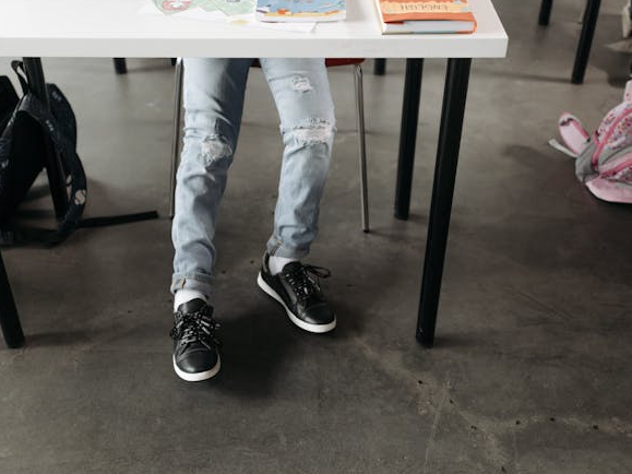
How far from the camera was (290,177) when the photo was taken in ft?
5.33

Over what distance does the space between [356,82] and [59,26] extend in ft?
2.77

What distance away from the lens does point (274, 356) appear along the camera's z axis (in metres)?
1.62

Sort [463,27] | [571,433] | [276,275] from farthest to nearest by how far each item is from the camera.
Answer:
[276,275]
[571,433]
[463,27]

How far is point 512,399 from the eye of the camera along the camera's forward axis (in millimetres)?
1518

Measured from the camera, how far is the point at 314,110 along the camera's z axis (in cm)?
159

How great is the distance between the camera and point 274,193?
2112mm

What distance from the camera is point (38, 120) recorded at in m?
1.75

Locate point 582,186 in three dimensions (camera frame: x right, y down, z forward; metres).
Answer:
(0.73, -0.14, 2.17)

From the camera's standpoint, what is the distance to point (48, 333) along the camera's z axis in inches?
65.6

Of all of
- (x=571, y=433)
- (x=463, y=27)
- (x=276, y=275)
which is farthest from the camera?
(x=276, y=275)

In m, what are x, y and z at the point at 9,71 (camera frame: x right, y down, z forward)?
(-1.02, -0.55, 2.70)

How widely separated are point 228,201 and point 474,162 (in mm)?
709

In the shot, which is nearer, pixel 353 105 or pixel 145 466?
pixel 145 466

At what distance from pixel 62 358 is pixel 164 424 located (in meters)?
0.28

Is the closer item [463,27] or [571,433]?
[463,27]

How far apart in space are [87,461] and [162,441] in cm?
13

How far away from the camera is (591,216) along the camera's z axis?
6.72ft

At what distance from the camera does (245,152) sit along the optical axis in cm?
229

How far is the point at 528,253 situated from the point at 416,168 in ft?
1.48

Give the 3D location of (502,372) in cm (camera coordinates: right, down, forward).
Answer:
(37, 27, 158)

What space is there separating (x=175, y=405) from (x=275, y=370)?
206 mm

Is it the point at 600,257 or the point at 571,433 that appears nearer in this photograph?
the point at 571,433
